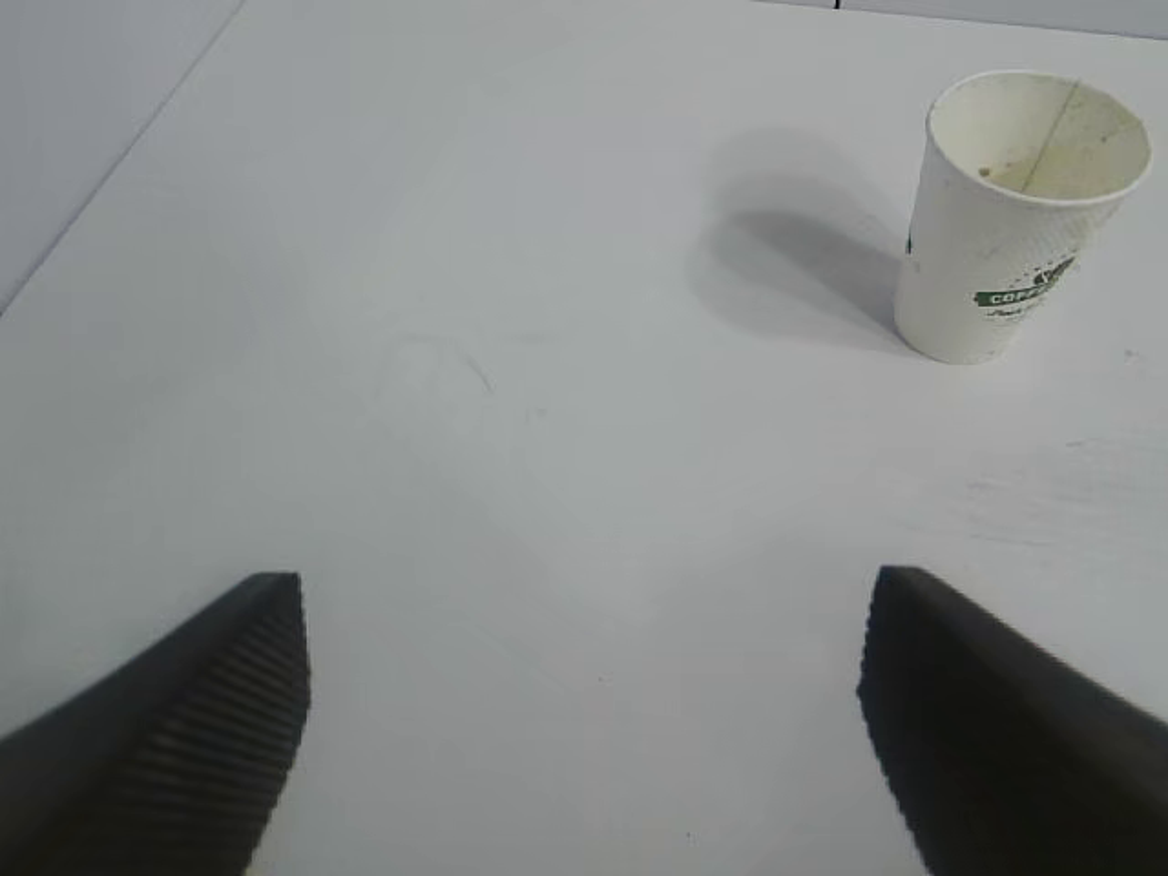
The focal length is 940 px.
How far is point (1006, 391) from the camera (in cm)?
46.3
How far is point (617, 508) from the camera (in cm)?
42.4
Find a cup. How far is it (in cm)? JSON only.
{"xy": [1013, 219], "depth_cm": 37.9}
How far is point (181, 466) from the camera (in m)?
0.44
